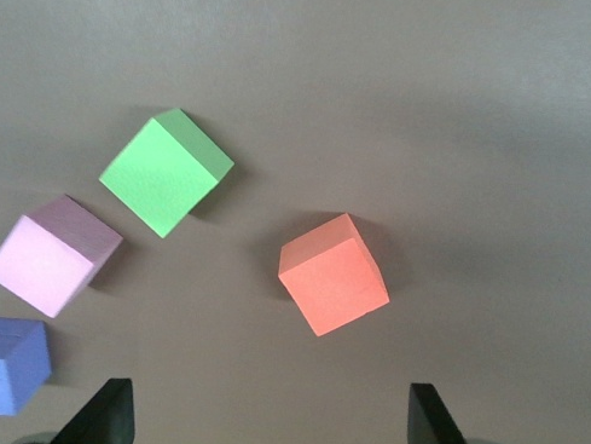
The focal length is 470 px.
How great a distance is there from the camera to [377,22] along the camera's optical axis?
0.339 meters

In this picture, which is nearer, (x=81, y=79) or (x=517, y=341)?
(x=81, y=79)

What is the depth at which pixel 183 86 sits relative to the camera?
1.179 feet

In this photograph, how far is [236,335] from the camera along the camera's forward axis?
1.415ft

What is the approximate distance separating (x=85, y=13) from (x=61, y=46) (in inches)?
1.23

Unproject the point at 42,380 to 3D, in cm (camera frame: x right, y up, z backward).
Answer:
(-23.8, -14.9, -43.8)

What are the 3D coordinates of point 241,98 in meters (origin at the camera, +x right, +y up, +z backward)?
(-0.042, 0.094, -0.361)

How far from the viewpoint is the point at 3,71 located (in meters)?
0.360

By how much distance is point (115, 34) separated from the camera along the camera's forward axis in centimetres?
34.8

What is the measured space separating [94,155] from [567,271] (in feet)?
1.343

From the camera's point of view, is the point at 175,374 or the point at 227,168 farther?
the point at 175,374

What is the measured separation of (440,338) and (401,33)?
264 mm

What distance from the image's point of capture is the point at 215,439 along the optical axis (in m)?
0.474

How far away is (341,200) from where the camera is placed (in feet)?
1.264

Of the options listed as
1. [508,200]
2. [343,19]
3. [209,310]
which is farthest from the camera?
[209,310]

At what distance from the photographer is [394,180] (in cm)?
37.8

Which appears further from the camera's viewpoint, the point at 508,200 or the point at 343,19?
the point at 508,200

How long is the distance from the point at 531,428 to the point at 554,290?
154mm

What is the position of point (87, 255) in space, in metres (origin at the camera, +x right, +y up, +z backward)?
(-0.155, -0.025, -0.350)

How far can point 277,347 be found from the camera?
0.434m

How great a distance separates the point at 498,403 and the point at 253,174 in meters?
0.322

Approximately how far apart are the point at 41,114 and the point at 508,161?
14.59 inches

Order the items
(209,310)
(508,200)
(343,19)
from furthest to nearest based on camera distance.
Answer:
(209,310), (508,200), (343,19)
